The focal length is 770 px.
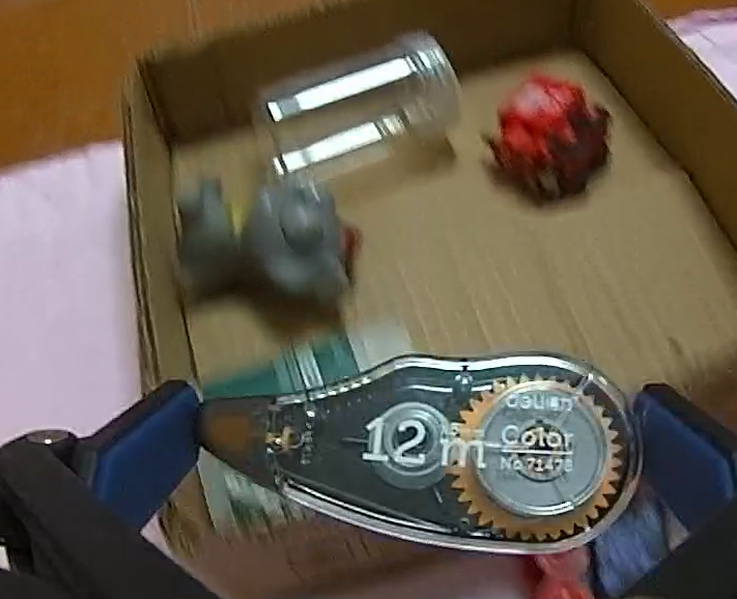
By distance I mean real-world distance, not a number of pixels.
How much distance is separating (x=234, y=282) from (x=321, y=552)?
0.136 meters

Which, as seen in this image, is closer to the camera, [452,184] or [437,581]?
[437,581]

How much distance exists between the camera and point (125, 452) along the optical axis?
119 millimetres

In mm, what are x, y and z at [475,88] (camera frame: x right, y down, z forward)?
(57, -114, 404)

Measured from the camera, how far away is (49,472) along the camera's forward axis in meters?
0.090

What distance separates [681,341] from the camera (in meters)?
0.301

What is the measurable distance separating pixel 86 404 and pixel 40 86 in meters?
0.244

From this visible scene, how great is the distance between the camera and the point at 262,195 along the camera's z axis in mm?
306

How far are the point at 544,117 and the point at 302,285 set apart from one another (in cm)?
13.8

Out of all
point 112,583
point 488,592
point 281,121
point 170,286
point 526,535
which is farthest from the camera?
point 281,121

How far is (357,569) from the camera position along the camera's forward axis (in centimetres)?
25.8

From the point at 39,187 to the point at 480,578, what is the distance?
307 millimetres

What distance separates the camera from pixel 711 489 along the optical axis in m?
0.110

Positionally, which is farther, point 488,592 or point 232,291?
point 232,291

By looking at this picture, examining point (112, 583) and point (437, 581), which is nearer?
point (112, 583)

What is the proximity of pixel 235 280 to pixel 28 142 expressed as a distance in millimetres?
206

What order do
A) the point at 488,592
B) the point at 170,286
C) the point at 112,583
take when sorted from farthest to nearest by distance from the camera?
1. the point at 170,286
2. the point at 488,592
3. the point at 112,583

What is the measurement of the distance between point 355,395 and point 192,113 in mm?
281

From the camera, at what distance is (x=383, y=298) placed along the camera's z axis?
0.326m

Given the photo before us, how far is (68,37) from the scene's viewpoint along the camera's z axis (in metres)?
0.488

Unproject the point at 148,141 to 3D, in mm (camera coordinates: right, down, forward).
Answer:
(-103, -72, 344)

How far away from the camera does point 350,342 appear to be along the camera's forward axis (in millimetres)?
267

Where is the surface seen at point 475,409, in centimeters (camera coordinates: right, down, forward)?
(1.9, 2.0, 13.7)
